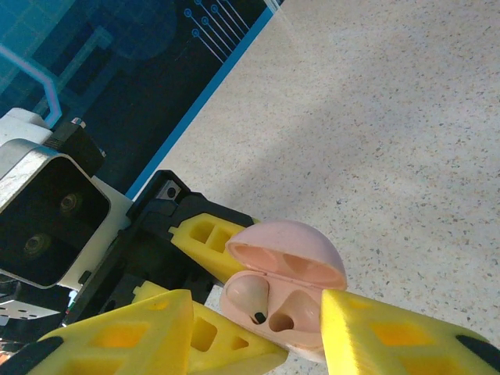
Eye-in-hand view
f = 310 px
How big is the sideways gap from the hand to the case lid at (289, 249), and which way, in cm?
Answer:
Looks like 1.1 cm right.
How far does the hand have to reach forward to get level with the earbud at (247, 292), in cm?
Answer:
Around 1.4 cm forward.
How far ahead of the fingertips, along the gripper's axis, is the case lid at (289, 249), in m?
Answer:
0.013 m forward.
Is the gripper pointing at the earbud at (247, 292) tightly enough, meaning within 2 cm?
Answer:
Yes
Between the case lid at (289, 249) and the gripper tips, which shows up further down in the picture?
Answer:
In the picture, the gripper tips appear further down.
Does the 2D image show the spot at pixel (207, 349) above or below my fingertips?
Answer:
In the 2D image, the spot at pixel (207, 349) is below the fingertips.
